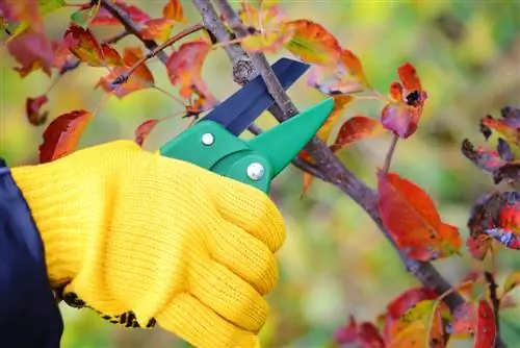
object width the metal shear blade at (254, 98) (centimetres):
2.1
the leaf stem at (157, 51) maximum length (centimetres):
6.9
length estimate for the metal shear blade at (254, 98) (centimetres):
7.8
